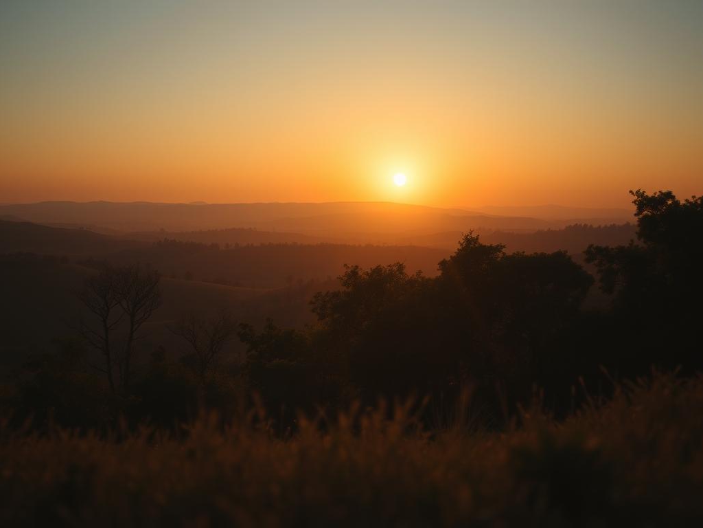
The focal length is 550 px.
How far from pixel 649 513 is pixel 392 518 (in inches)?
59.4

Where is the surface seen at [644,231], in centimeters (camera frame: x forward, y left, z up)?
(2159, -1135, 126)

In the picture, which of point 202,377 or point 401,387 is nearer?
point 401,387

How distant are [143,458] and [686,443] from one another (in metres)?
4.33

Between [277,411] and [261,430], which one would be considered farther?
[277,411]

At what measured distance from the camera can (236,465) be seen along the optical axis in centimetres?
395

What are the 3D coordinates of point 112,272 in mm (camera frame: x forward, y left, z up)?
(46730, 20510, -750)

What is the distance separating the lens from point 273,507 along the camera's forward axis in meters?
3.31

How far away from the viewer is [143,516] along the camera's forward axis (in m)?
3.33

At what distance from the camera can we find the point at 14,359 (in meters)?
66.2

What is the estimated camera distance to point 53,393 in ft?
58.6

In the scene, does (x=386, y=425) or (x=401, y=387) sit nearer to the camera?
(x=386, y=425)

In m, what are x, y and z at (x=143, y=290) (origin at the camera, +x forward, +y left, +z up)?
(35.23, 13.45, -1.72)

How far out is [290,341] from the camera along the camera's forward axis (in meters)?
28.9

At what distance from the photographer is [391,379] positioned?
20.6m

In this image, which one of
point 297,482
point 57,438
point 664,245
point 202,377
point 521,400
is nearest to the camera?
point 297,482

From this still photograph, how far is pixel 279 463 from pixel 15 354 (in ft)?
251

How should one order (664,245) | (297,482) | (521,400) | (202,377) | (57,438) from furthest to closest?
(202,377) > (664,245) > (521,400) > (57,438) > (297,482)

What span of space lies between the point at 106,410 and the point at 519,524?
18494 mm

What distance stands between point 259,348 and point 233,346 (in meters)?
50.2

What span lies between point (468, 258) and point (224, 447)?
68.6 ft

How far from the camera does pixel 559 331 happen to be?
20493mm

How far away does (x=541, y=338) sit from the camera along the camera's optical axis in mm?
22147
